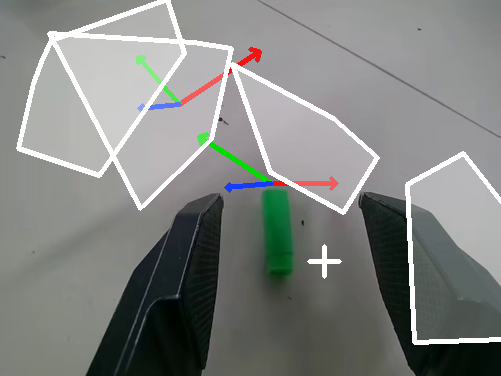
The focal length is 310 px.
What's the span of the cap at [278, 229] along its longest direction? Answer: It's 3.2 cm long.
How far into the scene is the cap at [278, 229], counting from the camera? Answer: Close to 10.7 cm.
